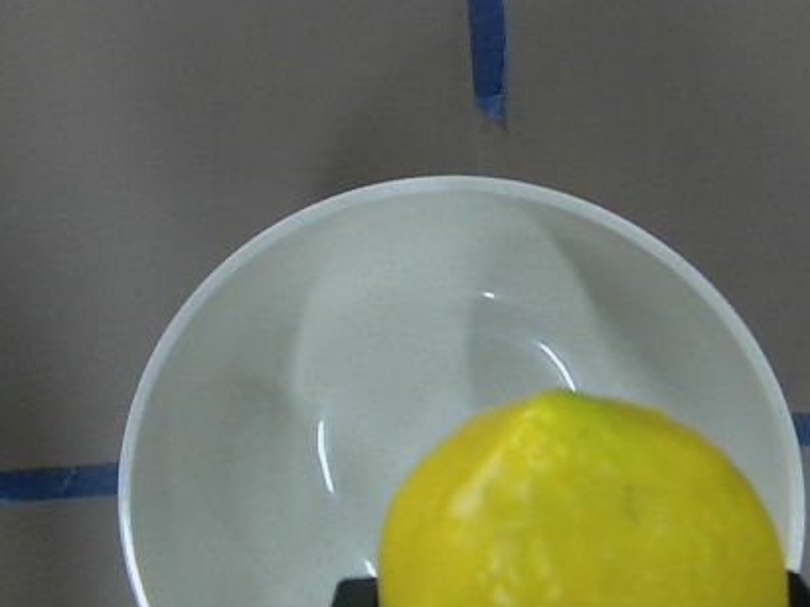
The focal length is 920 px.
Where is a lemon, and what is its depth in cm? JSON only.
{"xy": [583, 588], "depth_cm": 12.5}
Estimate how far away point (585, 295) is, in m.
0.260
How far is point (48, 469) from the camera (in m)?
0.281
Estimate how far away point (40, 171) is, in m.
0.266
